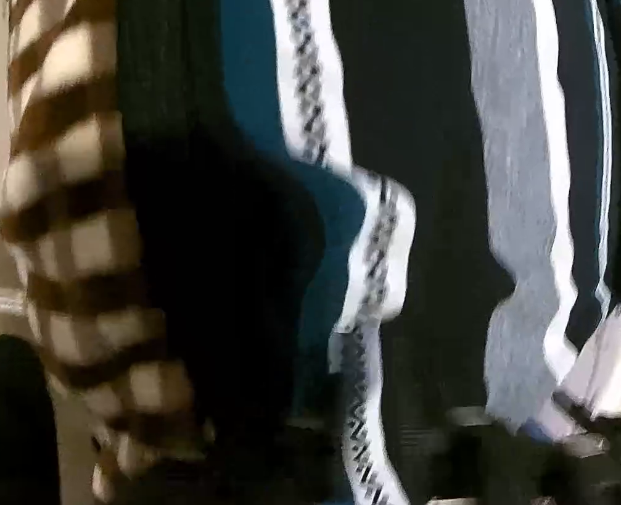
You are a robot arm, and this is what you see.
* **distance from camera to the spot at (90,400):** 10.4 cm.
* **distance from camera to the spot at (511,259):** 16.8 cm.
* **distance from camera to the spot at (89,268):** 9.3 cm.
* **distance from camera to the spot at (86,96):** 8.3 cm.
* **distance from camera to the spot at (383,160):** 12.0 cm.
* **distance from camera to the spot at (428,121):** 12.7 cm.
